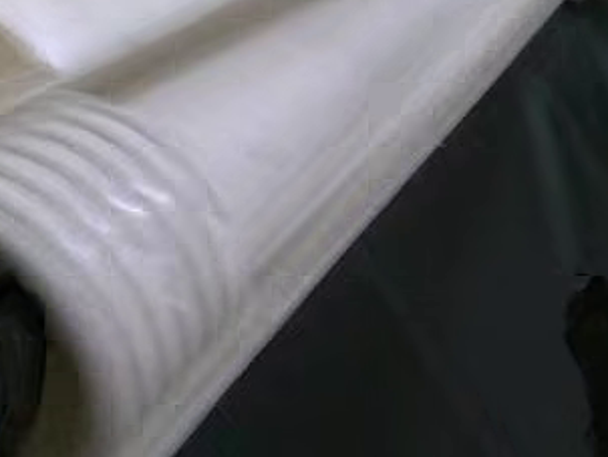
camera to the spot at pixel [606, 321] distance pls 9.9 cm.
camera to the spot at pixel [97, 141] distance pls 10.0 cm.
camera to the spot at pixel [166, 198] distance pls 10.0 cm.
camera to the spot at pixel [45, 385] distance pls 8.9 cm.
